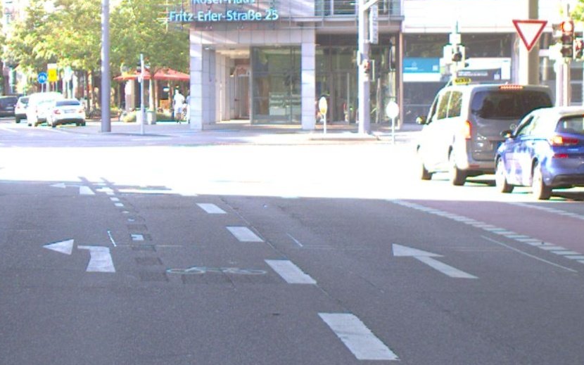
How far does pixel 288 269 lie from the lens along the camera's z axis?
21806 millimetres

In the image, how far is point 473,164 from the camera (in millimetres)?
44012

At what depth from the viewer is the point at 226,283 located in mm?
20334

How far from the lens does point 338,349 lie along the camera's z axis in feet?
49.0

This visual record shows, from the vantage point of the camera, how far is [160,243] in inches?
1008

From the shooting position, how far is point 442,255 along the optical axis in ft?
80.2

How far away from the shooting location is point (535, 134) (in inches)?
1589

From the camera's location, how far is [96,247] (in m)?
24.6
